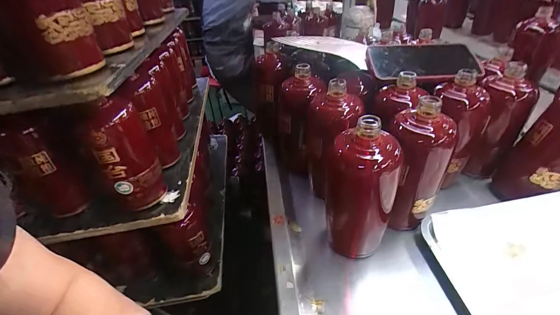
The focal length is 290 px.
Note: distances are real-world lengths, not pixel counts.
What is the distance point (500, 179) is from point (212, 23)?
1.348 m

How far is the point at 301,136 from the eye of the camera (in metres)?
0.542

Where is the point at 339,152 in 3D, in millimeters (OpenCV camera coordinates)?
(68, -6, 327)

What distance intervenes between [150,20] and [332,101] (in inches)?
16.72

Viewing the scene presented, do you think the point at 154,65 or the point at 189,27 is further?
the point at 189,27

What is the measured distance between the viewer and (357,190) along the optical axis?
33.5 centimetres

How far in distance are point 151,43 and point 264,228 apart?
0.998 meters

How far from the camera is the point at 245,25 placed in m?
1.365

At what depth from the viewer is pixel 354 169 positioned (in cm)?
31.4

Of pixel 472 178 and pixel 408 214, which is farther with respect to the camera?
pixel 472 178

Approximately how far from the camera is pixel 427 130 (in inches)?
13.39

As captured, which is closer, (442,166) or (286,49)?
(442,166)

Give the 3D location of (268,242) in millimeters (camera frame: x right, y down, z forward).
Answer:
(-55, 403, 1354)

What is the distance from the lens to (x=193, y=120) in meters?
0.677

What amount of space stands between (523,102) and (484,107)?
0.087 meters

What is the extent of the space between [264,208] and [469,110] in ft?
3.334

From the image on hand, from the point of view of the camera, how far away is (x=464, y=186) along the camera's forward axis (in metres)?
0.503

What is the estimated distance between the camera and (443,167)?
361 mm

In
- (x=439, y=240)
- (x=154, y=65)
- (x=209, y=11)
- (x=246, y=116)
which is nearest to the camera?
(x=439, y=240)

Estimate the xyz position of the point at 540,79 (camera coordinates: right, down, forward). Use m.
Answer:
(0.622, -0.187, 0.682)

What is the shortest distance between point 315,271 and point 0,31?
46.4 centimetres

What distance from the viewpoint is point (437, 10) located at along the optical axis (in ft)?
3.234

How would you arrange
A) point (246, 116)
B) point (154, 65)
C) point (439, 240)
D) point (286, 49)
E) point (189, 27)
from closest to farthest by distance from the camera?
point (439, 240) → point (154, 65) → point (286, 49) → point (246, 116) → point (189, 27)
